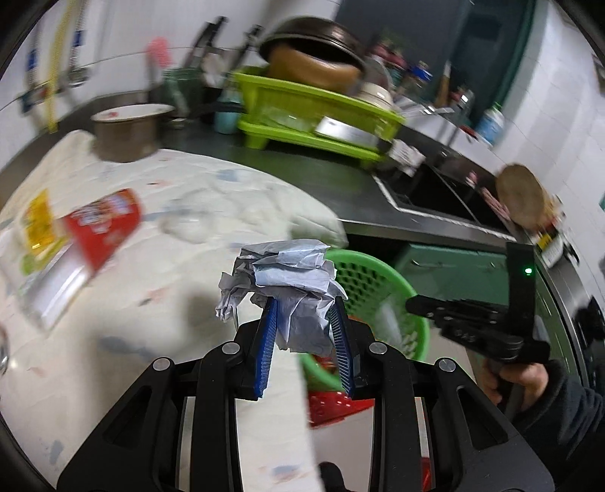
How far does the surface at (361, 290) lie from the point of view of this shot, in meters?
The surface at (361, 290) sits about 0.488 meters away.
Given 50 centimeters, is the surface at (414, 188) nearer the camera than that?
No.
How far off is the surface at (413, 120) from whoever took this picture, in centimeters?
Around 78.3 centimeters.
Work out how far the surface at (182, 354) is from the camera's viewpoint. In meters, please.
It's about 0.181 meters away.
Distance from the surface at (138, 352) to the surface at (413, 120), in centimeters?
I get 106.0 centimeters.
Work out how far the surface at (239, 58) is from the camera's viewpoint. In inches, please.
Maybe 21.2 inches.
